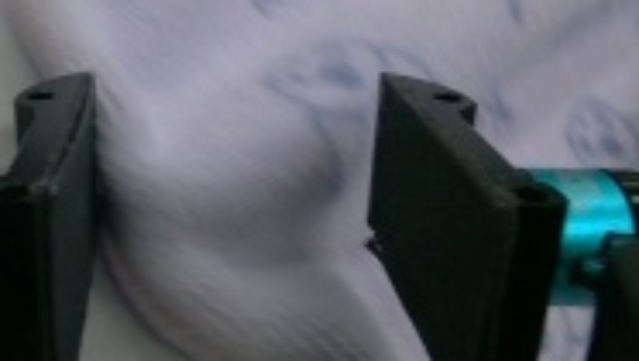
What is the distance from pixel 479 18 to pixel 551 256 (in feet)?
0.315

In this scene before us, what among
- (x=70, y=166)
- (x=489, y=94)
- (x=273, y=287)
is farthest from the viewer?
(x=489, y=94)

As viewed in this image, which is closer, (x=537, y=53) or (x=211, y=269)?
(x=211, y=269)

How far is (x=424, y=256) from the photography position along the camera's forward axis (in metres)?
0.090

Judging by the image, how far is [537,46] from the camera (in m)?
0.172

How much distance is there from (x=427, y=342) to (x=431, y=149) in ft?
0.070

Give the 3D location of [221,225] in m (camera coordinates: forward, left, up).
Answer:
(0.096, 0.013, -0.006)

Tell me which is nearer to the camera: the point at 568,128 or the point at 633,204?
the point at 633,204

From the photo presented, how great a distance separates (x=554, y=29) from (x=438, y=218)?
10.4 centimetres

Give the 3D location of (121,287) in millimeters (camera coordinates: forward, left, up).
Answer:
(89, 24, -13)

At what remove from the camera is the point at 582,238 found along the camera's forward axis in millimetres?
83

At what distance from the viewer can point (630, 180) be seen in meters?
0.088

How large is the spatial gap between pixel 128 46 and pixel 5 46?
2.1 cm

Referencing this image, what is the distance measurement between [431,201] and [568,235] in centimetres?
1.4

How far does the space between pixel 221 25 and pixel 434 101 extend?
0.040 m

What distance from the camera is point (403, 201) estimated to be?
0.096m

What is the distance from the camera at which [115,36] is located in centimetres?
10.5

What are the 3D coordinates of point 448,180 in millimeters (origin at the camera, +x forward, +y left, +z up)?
(86, -13, 0)

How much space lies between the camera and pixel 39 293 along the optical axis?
0.223 feet

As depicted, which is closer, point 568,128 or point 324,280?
point 324,280

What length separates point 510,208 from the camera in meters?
0.076

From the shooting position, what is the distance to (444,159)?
0.285 ft

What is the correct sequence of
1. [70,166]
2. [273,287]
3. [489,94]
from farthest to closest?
[489,94] > [273,287] > [70,166]
